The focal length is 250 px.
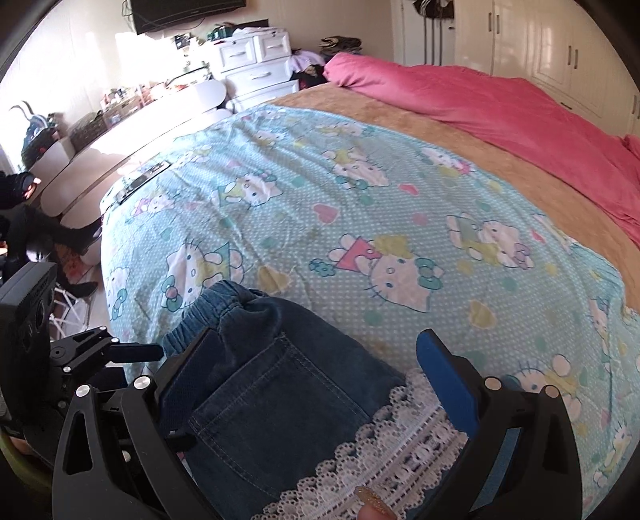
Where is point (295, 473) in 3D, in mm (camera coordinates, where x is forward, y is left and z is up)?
(122, 15, -144)

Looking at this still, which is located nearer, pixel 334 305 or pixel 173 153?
pixel 334 305

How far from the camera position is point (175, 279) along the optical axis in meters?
0.26

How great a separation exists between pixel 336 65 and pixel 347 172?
628 mm

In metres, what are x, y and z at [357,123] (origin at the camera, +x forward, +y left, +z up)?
(0.480, -0.090, 0.313)

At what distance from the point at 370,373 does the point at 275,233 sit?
0.637 ft

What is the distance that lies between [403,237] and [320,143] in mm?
266

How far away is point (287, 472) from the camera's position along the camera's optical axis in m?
0.12

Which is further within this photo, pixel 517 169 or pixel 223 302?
pixel 517 169

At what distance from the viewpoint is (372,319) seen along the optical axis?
8.48 inches

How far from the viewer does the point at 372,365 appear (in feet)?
0.58

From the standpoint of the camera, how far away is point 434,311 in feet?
0.70

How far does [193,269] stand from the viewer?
0.857 ft

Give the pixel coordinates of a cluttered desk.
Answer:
(120, 120)

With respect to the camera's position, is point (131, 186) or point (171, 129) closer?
point (131, 186)

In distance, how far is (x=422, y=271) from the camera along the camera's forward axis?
240 millimetres

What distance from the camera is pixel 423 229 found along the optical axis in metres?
0.28

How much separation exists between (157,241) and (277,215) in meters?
0.19

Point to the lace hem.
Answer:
(380,460)

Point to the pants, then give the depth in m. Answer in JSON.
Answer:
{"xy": [280, 400], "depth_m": 0.152}
